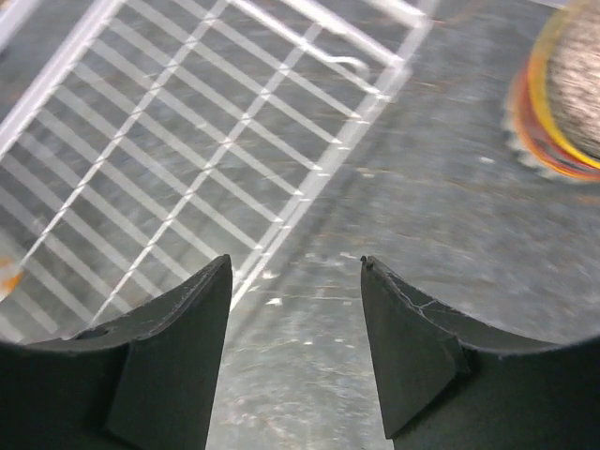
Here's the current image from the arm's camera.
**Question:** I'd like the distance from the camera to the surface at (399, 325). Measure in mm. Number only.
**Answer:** 94

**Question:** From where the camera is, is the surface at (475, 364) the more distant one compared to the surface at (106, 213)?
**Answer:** No

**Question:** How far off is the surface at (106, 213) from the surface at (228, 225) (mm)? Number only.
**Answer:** 124

